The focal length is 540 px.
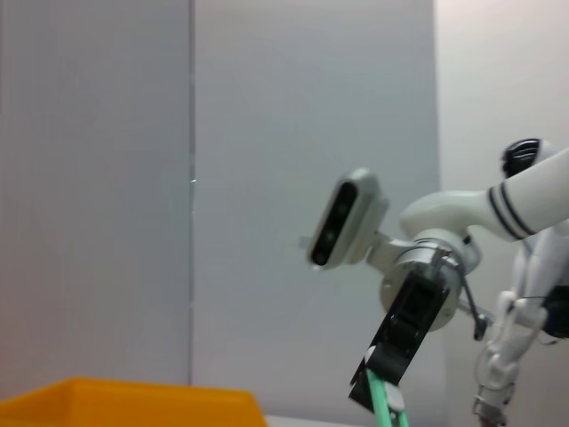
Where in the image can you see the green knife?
(391, 414)

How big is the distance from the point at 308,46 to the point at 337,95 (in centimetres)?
9.4

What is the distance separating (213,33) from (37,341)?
1.841 feet

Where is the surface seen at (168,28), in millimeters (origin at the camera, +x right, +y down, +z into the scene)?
(-177, -302, 877)

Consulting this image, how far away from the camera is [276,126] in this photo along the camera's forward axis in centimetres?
87.3

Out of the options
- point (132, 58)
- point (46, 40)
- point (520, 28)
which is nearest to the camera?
point (46, 40)

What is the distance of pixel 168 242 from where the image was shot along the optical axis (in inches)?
34.51

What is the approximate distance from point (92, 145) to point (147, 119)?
146 mm

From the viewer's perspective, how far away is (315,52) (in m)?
0.866

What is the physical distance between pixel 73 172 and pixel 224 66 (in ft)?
1.150

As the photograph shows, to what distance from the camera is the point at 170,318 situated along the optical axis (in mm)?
881

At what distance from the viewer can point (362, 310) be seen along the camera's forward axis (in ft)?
2.707

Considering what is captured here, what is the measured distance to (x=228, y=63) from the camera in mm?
897

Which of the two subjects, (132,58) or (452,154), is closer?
(132,58)

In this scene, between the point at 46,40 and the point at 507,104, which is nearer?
the point at 46,40

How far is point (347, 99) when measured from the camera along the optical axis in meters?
0.850

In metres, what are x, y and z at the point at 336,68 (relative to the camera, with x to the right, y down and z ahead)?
(0.091, -0.233, 0.857)

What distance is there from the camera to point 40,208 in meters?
0.603
